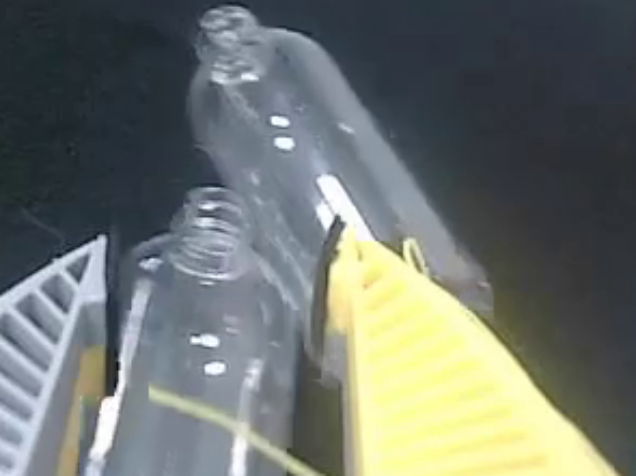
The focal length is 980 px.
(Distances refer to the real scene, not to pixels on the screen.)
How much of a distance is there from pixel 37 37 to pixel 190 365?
12.5cm

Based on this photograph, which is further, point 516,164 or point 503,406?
point 516,164

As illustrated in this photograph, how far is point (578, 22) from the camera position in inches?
14.17

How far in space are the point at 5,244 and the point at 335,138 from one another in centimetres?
8.5

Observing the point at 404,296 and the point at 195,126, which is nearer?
the point at 404,296

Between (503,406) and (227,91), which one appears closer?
(503,406)

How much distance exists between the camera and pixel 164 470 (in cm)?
20.3

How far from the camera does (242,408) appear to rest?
215 mm

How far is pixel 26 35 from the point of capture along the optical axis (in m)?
0.287

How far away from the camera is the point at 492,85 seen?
0.324 metres

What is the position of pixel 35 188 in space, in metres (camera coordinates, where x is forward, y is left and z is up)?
(0.251, 0.074, 0.013)

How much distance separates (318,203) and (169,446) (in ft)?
0.209

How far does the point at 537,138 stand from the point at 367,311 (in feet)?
0.671

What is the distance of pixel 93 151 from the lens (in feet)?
0.864

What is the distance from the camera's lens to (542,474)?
95 mm

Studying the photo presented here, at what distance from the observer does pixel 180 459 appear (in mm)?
205

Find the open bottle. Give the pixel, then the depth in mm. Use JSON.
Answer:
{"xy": [195, 442], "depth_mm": 208}

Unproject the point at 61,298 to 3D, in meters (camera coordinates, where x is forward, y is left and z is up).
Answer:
(0.120, 0.032, -0.008)
